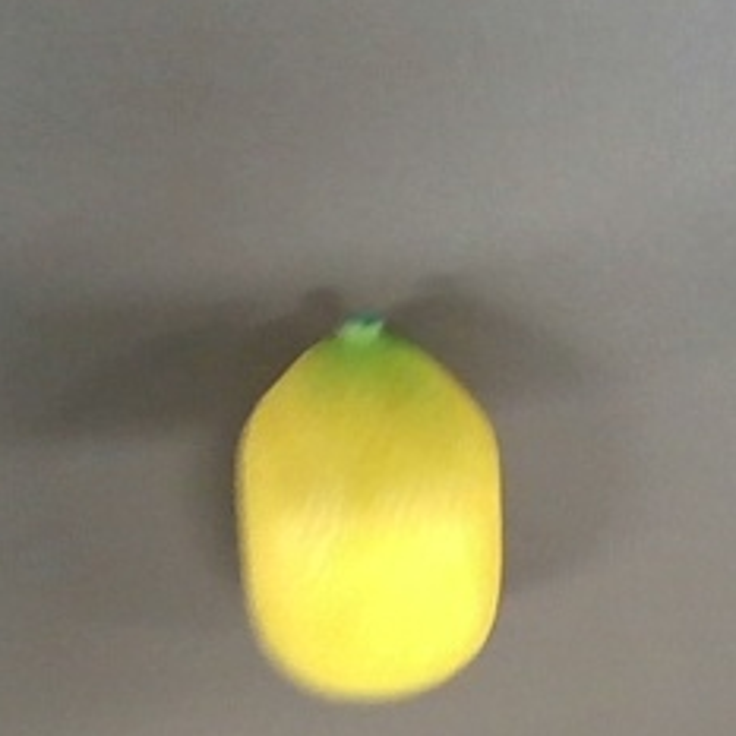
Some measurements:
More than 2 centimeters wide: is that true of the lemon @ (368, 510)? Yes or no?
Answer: Yes.
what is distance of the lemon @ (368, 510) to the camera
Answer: 26.5 centimeters.
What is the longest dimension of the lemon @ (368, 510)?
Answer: 9.0 centimeters.
